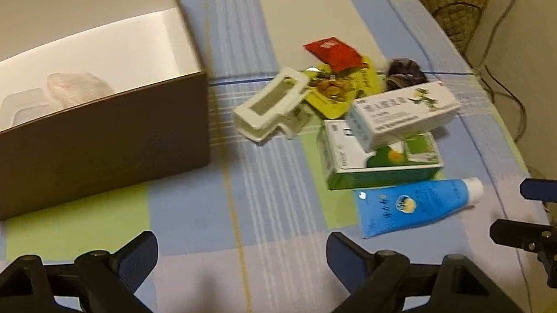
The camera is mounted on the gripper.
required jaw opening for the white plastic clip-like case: 0.053 m
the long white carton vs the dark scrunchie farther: The dark scrunchie
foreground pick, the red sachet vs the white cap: The white cap
